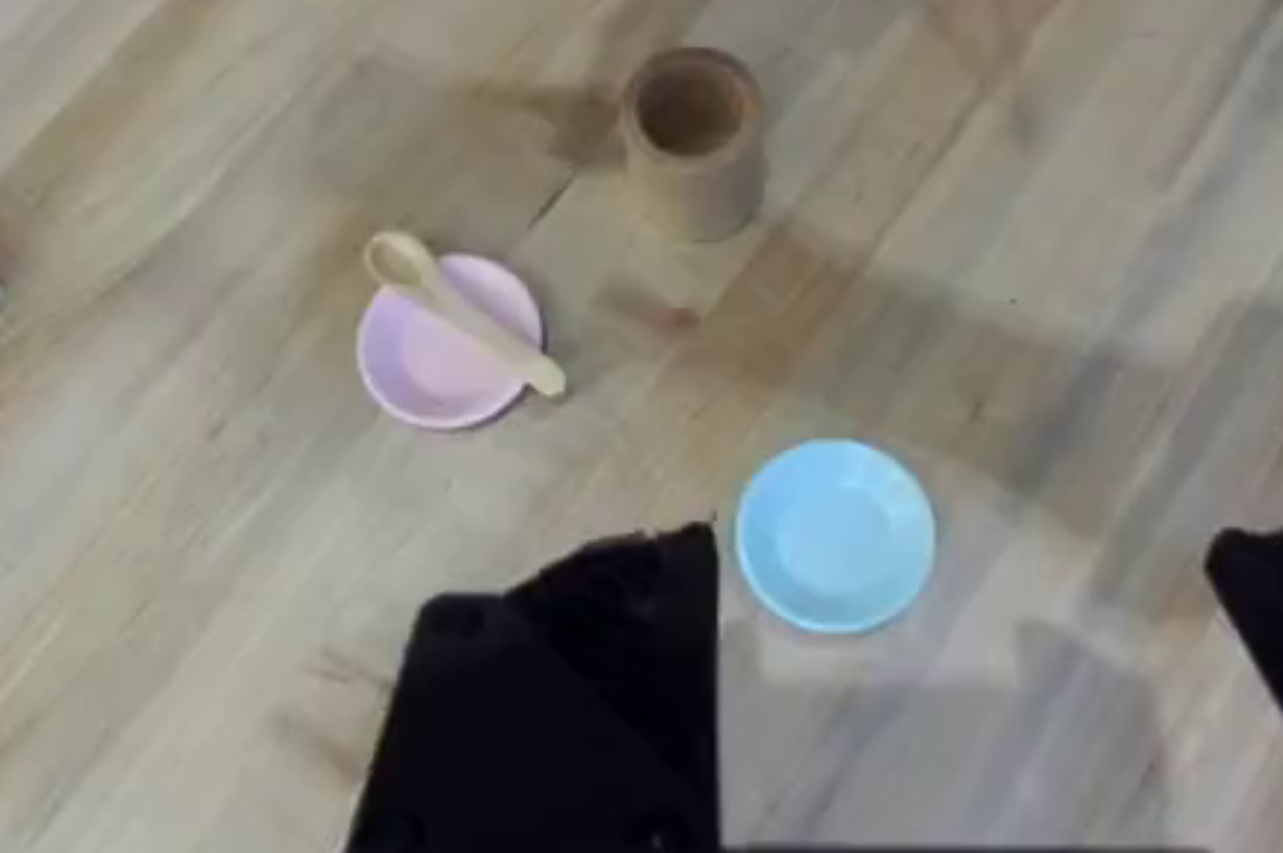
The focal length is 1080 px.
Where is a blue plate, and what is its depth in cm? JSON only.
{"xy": [837, 510], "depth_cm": 43.9}
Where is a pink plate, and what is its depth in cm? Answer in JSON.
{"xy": [442, 386], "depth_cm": 46.3}
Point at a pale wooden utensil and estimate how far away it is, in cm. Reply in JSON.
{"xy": [404, 265], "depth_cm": 46.7}
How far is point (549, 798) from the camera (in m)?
0.111
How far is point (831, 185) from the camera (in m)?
0.486
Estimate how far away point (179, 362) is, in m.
0.476
